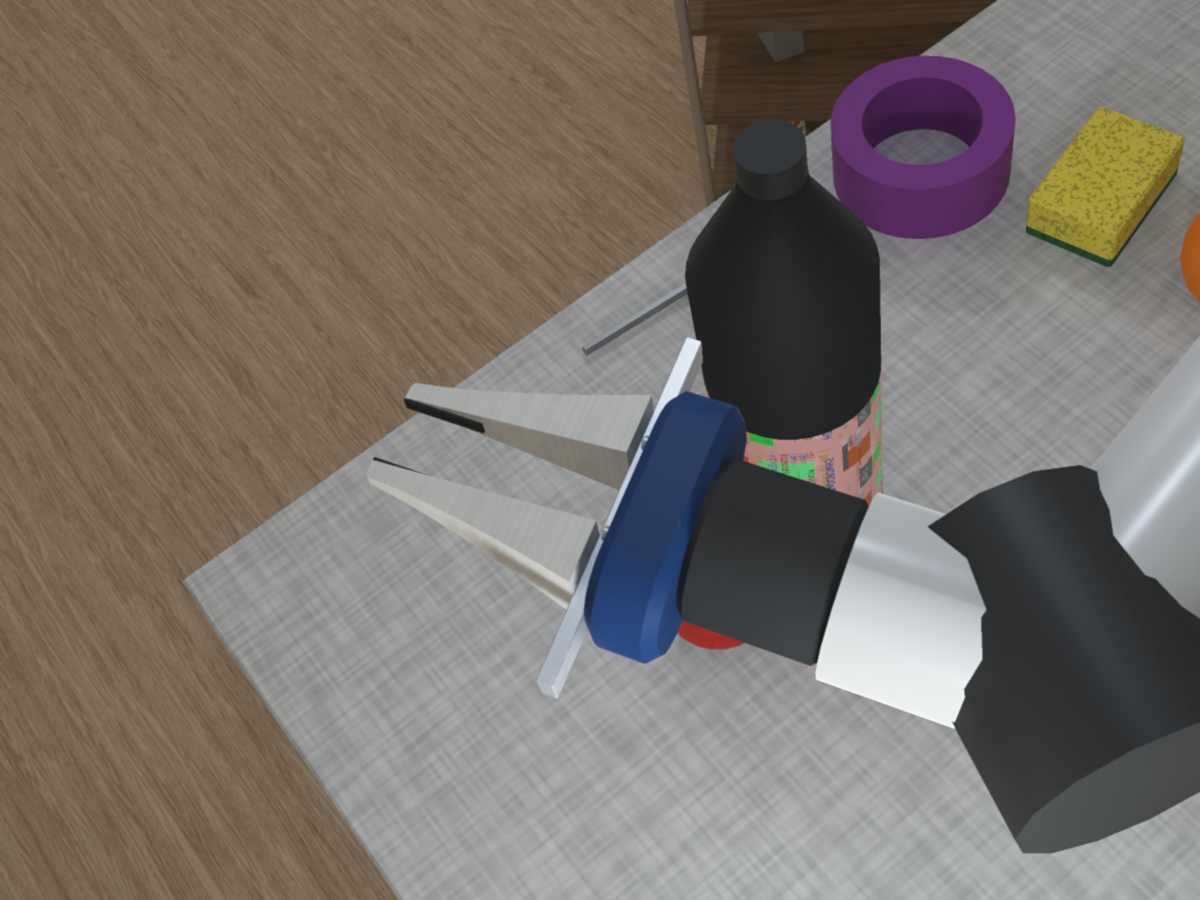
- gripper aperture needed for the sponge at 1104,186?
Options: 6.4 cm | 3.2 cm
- 6.4 cm
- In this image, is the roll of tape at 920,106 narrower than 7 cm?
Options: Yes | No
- No
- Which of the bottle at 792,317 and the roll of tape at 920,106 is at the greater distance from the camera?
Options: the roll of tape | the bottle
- the roll of tape
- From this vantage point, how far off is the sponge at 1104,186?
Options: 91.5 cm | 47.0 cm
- 91.5 cm
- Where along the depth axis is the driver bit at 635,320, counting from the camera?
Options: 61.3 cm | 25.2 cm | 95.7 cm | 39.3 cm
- 95.7 cm
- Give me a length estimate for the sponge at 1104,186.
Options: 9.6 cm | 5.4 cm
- 9.6 cm
